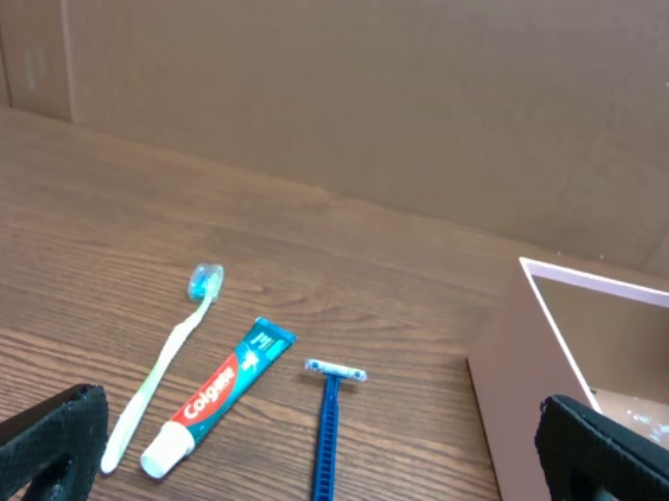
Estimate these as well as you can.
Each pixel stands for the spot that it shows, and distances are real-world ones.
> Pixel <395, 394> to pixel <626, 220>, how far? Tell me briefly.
I'd say 44.6 cm.
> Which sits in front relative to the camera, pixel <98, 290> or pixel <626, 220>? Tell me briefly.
Pixel <98, 290> is closer.
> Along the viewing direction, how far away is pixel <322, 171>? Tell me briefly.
The depth is 61.1 cm.
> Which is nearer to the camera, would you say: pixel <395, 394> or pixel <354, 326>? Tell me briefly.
Pixel <395, 394>.
